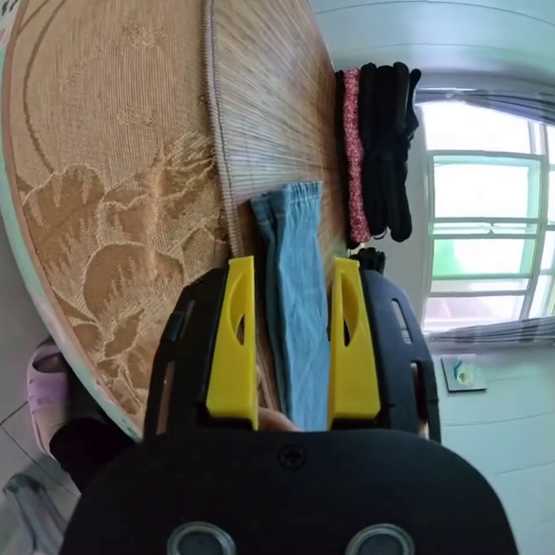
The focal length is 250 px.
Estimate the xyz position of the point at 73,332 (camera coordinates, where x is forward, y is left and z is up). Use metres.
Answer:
(0.241, 0.252, -0.070)

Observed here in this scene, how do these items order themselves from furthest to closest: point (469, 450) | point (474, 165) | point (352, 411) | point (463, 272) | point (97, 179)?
point (463, 272), point (474, 165), point (469, 450), point (97, 179), point (352, 411)

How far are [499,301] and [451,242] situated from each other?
1311 millimetres

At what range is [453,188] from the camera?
2516mm

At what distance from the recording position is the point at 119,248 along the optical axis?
21.0cm

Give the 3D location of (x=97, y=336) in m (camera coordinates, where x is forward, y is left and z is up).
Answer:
(0.244, 0.212, -0.071)

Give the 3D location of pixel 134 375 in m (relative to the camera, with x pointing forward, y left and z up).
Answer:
(0.264, 0.176, -0.122)

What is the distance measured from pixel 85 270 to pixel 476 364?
4.174 metres

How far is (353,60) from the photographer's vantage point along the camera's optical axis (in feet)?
6.651

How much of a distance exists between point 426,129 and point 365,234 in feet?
8.077

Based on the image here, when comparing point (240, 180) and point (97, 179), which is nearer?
point (97, 179)

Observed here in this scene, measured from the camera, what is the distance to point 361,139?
2.899ft

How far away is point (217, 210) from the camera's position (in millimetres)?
237

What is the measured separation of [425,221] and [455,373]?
213.3 cm

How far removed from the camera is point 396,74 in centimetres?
68.8

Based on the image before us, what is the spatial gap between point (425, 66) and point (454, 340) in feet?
12.328

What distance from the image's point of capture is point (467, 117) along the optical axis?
2.038 metres

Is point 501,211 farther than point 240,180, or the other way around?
point 501,211

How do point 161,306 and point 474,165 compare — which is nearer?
point 161,306

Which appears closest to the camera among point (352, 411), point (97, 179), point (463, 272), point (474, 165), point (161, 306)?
point (352, 411)

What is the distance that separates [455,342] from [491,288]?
0.982m

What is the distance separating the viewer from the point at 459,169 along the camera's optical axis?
2389 millimetres

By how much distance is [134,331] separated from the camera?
9.54 inches
